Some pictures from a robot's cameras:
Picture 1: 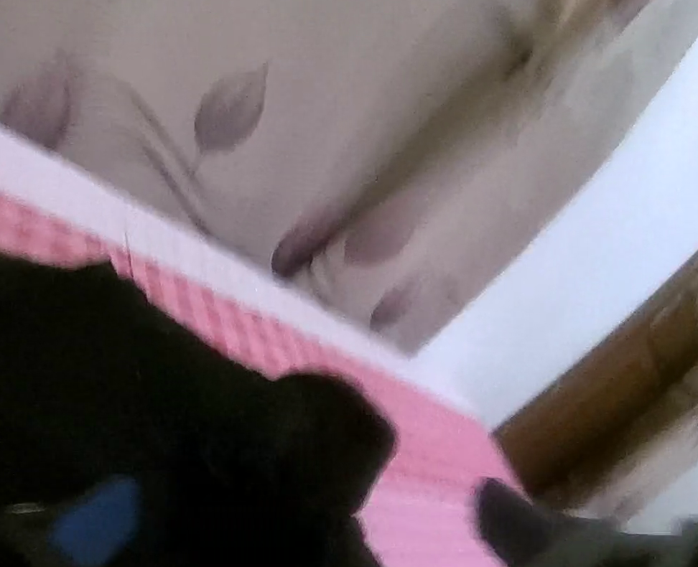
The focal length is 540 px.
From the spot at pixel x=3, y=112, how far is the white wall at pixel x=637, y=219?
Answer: about 32.8 inches
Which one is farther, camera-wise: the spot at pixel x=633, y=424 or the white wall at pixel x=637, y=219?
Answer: the spot at pixel x=633, y=424
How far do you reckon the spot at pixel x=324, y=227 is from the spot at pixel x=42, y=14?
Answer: about 13.3 inches
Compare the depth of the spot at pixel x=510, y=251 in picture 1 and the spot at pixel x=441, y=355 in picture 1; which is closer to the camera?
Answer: the spot at pixel x=510, y=251 in picture 1
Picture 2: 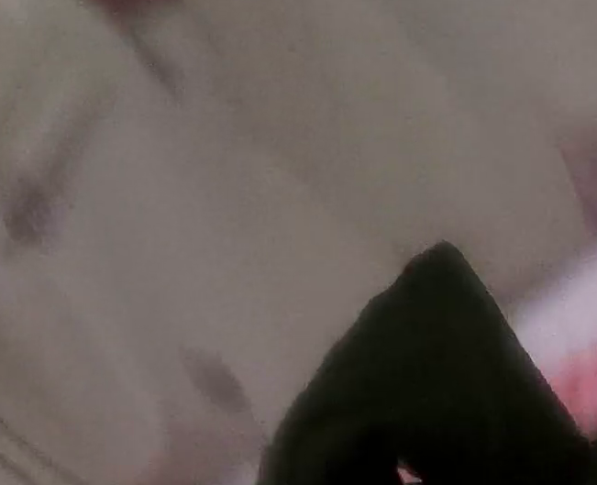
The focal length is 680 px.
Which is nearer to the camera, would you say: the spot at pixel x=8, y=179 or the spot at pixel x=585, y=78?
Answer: the spot at pixel x=585, y=78
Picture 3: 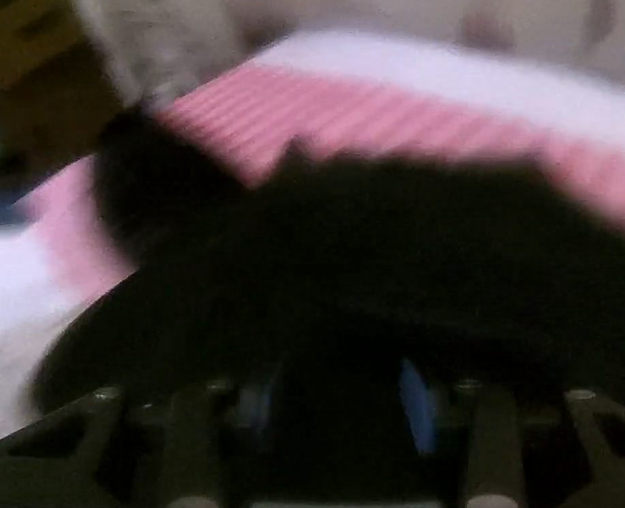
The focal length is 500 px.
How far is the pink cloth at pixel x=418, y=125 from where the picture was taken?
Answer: about 13.2 inches
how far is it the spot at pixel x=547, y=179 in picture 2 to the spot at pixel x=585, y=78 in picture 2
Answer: about 2.6 inches
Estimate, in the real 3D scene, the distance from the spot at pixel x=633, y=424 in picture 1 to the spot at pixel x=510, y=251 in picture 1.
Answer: about 33.8 inches
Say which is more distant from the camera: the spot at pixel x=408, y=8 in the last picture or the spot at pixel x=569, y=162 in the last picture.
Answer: the spot at pixel x=408, y=8 in the last picture
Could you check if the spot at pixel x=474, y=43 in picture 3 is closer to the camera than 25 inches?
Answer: yes
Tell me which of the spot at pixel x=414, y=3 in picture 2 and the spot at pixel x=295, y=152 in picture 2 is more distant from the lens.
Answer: the spot at pixel x=295, y=152 in picture 2
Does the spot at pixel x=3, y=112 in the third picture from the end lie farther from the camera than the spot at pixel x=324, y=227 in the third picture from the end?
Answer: no
